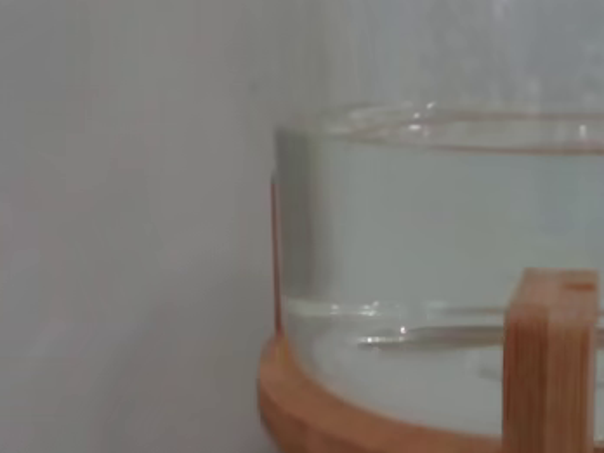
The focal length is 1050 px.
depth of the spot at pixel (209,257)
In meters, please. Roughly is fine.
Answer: around 0.40 m
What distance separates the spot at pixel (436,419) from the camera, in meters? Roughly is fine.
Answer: around 0.22 m
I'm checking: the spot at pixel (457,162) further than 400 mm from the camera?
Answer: no
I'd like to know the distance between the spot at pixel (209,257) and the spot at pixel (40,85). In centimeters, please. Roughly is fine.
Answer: around 9 cm
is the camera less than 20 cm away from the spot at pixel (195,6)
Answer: no
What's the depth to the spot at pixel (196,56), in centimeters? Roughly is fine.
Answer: around 38 cm
